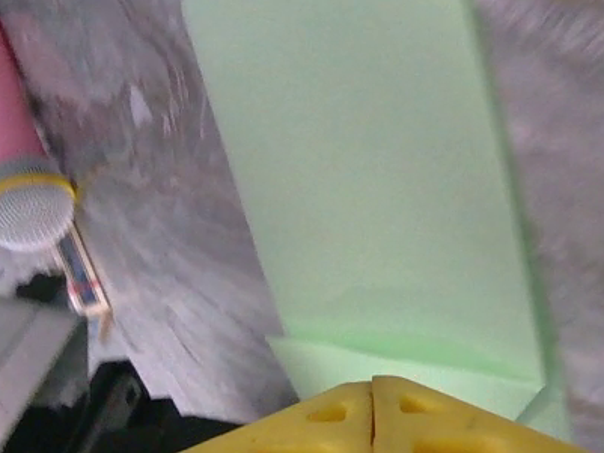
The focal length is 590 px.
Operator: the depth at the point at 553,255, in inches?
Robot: Somewhere near 4.0 inches.
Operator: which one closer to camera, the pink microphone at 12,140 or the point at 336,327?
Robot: It looks like the point at 336,327 is nearer.
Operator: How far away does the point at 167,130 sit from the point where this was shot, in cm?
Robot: 22.9 centimetres or so.
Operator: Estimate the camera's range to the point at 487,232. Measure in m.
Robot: It's roughly 0.112 metres from the lens.
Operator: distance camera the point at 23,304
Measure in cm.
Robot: Somewhere near 14.3 centimetres.
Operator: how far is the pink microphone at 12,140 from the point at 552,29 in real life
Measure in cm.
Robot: Around 35.0 centimetres.
